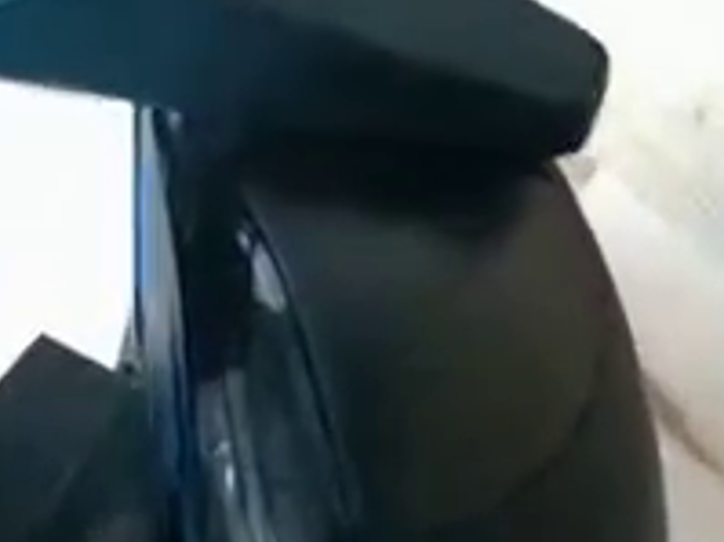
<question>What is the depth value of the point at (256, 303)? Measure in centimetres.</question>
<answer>Maybe 7.1 centimetres.</answer>
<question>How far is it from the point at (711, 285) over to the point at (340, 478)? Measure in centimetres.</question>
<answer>Just about 11.1 centimetres.</answer>
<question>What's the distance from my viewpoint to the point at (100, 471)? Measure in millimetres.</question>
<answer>I'd estimate 143 millimetres.</answer>
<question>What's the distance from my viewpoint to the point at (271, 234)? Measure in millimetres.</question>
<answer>It's about 73 millimetres away.</answer>
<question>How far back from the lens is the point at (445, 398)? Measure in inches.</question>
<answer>Its depth is about 2.7 inches.</answer>
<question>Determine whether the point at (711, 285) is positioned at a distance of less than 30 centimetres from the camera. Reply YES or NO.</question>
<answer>YES</answer>
